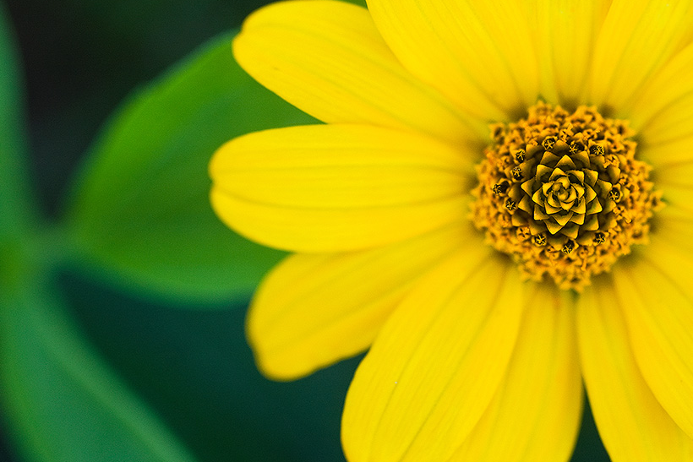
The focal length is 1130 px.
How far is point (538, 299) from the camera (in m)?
0.109
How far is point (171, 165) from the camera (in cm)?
12.2
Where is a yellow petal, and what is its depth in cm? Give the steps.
Location: (337, 185)
Edge pixels: (212, 190), (471, 185)
Size in the image = √((471 - 212)² + (190 - 185)²) = 259 px
Real size ≈ 2.3 cm
Depth = focal length × real size / size in the image = 1130 × 2.3 / 259 = 10.0 cm
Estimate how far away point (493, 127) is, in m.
0.107
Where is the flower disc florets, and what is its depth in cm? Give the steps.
Location: (564, 193)
Edge pixels: (486, 155), (646, 236)
Size in the image = √((646 - 486)² + (236 - 155)²) = 179 px
Real size ≈ 1.7 cm
Depth = focal length × real size / size in the image = 1130 × 1.7 / 179 = 10.7 cm
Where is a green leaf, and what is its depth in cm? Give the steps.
Location: (172, 182)
Edge pixels: (141, 289), (221, 37)
Size in the image = √((221 - 141)² + (289 - 37)²) = 264 px
Real size ≈ 2.9 cm
Depth = focal length × real size / size in the image = 1130 × 2.9 / 264 = 12.4 cm
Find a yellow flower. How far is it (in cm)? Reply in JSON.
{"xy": [557, 194], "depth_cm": 10.4}
